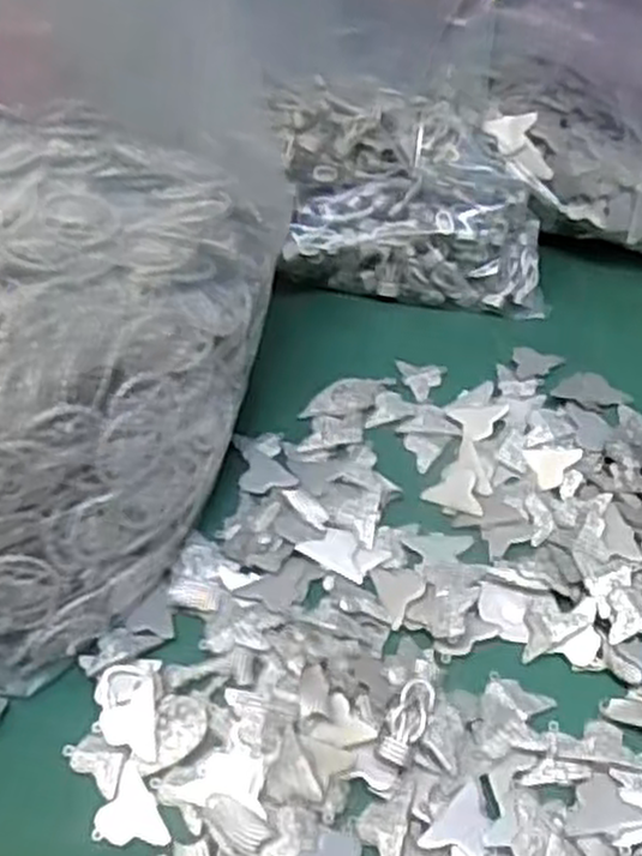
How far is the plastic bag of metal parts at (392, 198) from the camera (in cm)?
58.6
